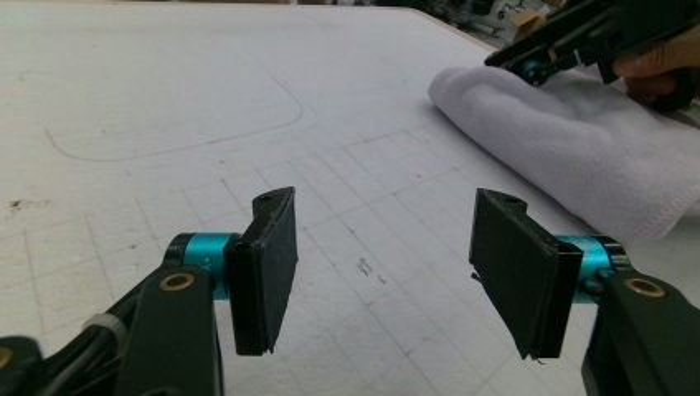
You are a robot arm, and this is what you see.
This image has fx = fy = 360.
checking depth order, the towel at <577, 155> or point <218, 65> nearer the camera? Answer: The towel at <577, 155>
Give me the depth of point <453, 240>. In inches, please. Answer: Roughly 7.4 in
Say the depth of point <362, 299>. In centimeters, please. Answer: Roughly 14.9 cm
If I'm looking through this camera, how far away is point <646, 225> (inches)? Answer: Roughly 7.5 in
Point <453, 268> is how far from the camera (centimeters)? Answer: Roughly 17.3 cm
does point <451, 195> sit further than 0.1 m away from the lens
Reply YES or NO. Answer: YES
